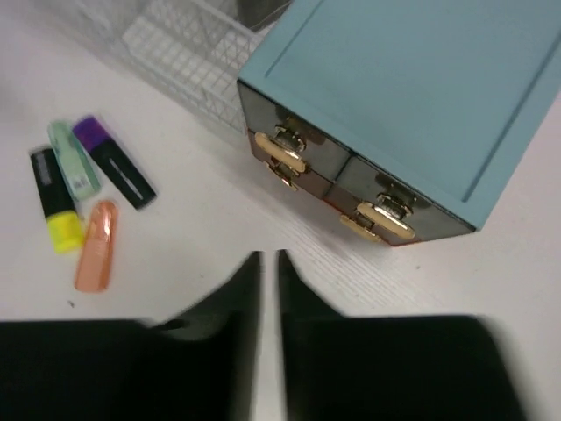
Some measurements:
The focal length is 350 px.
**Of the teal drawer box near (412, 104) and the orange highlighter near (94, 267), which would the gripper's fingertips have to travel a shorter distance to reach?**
The teal drawer box.

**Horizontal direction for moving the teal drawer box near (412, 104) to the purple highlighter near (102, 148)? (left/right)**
Left.

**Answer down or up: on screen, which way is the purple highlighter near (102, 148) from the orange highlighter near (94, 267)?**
Up.

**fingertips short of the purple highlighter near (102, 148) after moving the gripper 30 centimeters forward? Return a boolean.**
False

